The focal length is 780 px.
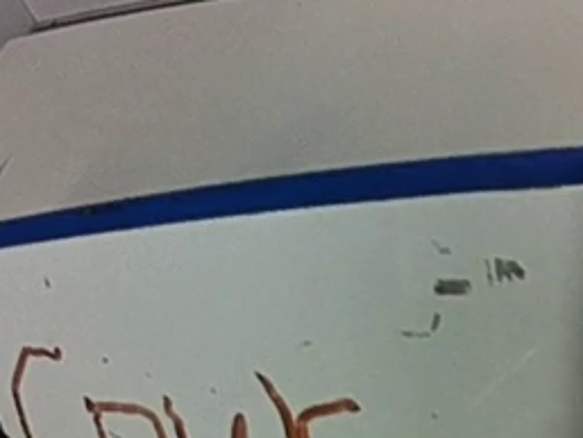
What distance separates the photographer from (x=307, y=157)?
0.472m

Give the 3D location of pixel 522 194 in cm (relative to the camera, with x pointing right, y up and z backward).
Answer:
(3.6, 0.4, -12.0)

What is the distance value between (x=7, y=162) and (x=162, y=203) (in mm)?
517

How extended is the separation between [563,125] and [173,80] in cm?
31.1

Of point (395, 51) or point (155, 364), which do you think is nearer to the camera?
point (155, 364)

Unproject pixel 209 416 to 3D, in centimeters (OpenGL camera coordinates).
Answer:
(-1.8, -4.1, -16.1)

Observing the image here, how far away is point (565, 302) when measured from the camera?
0.122m

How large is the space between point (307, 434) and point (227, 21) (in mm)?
529

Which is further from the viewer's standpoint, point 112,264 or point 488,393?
point 112,264

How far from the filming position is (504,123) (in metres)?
0.428

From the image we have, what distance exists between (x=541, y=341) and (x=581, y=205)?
0.025 metres

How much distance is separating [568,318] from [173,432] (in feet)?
0.295

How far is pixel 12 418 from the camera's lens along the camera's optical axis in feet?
0.624

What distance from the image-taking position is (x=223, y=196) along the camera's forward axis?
0.482 feet

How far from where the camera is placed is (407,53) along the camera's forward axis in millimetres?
508

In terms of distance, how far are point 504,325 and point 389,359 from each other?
0.075 ft

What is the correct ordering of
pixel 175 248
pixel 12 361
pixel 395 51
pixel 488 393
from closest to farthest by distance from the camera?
1. pixel 488 393
2. pixel 175 248
3. pixel 12 361
4. pixel 395 51

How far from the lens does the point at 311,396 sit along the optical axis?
0.486ft

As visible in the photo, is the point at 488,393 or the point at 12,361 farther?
the point at 12,361

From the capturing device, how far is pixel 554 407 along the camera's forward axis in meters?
0.128

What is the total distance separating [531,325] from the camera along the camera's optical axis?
12.6cm

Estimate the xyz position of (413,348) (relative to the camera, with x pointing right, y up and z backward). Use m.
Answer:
(0.022, -0.023, -0.136)

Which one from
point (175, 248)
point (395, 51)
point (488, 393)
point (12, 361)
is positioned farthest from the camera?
point (395, 51)
